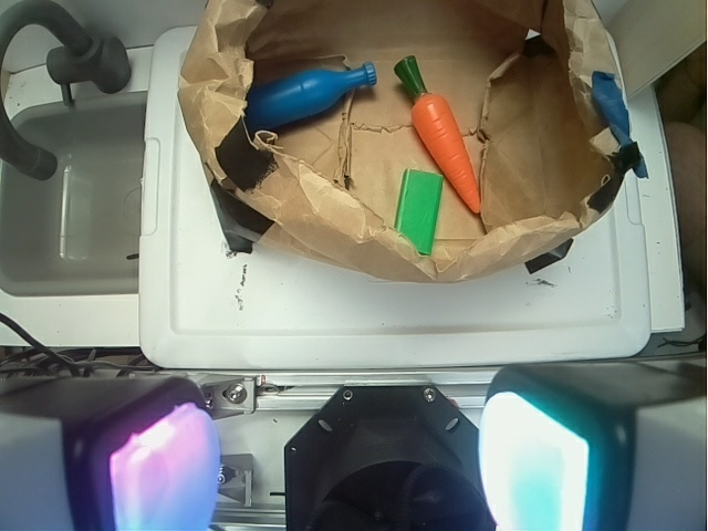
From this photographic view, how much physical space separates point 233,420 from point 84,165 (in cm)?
31.8

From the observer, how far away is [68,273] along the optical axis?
1.168 ft

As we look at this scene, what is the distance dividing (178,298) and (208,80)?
0.168 meters

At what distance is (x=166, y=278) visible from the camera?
293 millimetres

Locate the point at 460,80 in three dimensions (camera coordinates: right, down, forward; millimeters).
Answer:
(101, -155, 290)

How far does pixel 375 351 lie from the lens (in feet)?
0.921

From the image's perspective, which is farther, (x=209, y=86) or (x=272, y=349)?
(x=272, y=349)

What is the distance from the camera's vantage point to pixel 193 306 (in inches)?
11.44

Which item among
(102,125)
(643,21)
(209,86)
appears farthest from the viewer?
(102,125)

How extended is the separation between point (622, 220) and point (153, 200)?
1.269 feet

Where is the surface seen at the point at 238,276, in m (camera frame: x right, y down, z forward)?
(-0.078, 0.004, 0.291)

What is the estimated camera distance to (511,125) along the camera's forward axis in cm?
28.3

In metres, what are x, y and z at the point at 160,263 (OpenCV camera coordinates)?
(-0.143, -0.006, 0.295)

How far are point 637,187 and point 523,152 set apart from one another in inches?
4.16

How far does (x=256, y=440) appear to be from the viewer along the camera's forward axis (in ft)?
0.934

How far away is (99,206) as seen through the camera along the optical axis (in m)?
0.375

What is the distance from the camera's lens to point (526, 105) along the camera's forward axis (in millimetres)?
283

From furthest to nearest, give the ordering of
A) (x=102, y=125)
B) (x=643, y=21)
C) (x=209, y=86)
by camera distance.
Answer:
(x=102, y=125) > (x=643, y=21) > (x=209, y=86)

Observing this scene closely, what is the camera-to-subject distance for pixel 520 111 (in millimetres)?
282

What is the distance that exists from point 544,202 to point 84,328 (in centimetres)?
40.5

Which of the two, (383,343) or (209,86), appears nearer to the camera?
(209,86)

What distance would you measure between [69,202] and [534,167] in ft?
1.496
